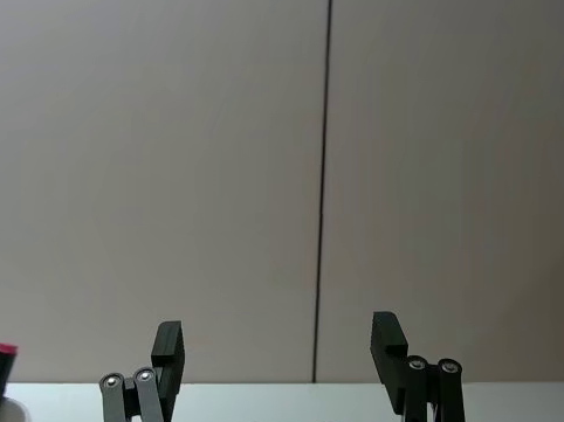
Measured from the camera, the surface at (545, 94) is 19.3 inches away.
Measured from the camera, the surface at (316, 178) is 19.7 inches away.
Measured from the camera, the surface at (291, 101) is 18.9 inches away.
